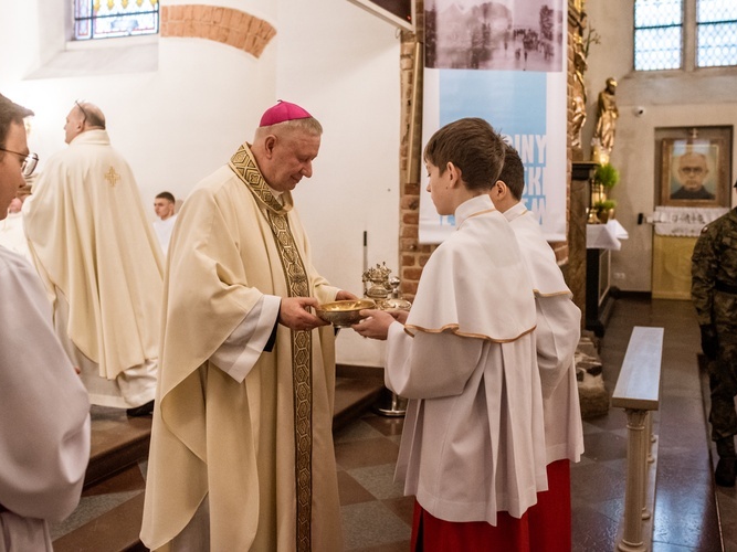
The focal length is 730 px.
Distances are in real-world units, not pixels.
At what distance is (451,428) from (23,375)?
3.93 ft

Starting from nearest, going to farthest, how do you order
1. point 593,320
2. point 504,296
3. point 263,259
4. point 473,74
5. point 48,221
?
point 504,296 < point 263,259 < point 48,221 < point 473,74 < point 593,320

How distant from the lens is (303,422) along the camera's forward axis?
2.67 metres

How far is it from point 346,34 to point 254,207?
353cm

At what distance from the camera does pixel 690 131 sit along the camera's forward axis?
46.7 ft

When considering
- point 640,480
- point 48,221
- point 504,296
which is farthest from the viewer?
point 48,221

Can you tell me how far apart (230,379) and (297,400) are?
293 millimetres

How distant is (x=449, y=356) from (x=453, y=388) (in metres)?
0.10

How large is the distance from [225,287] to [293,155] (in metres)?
0.56

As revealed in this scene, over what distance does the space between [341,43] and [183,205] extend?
3653 millimetres

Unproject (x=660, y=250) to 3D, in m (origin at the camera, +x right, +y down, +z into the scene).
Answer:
(5.73, -0.51, 14.39)

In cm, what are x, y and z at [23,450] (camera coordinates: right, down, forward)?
(-60, 31, 128)

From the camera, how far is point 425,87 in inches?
210

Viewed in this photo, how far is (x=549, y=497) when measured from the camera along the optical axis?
263 centimetres

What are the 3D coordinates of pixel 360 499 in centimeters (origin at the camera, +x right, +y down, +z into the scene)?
(-4, 121, 397)

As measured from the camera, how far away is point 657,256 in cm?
1439

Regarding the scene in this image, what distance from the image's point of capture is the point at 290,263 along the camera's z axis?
269cm

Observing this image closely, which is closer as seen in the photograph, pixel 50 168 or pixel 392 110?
pixel 50 168

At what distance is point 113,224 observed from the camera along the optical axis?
4.55 m

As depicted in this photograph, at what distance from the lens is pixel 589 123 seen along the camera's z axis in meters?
13.6

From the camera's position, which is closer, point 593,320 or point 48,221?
point 48,221

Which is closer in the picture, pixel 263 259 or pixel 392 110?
pixel 263 259

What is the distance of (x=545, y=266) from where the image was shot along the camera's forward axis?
2643 mm
